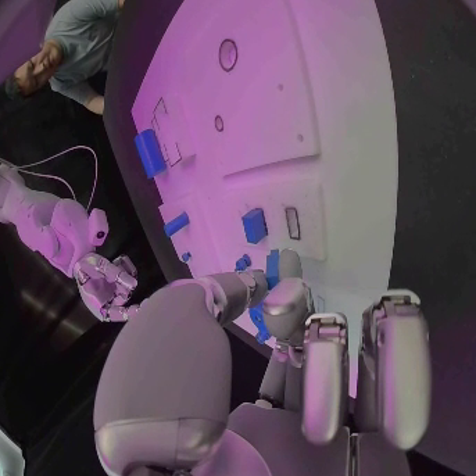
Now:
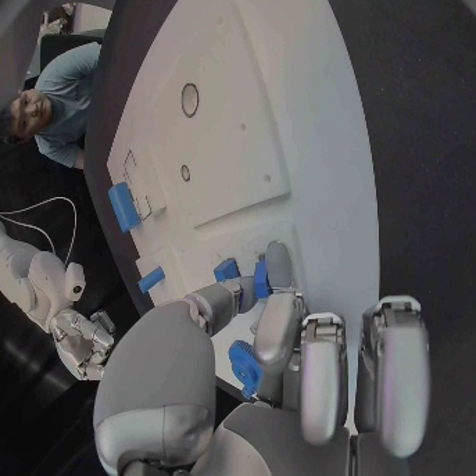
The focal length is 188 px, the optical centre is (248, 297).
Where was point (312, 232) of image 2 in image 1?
[337, 194]
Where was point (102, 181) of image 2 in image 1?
[125, 128]
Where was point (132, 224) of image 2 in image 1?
[158, 170]
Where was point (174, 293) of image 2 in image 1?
[198, 240]
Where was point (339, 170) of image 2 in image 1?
[366, 141]
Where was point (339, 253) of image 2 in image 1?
[359, 216]
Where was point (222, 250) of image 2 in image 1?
[250, 200]
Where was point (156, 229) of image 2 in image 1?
[182, 176]
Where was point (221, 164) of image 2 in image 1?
[256, 119]
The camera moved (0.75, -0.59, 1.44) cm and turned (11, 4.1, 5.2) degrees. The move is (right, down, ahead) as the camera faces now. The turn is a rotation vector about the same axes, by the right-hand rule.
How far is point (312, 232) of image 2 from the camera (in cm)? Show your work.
Match in image 1: (337, 194)
Lens distortion: too large to triangulate
Depth ≈ 11.4 cm
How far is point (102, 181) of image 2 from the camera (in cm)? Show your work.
Match in image 1: (125, 128)
Lens distortion: too large to triangulate
Depth ≈ 32.5 cm
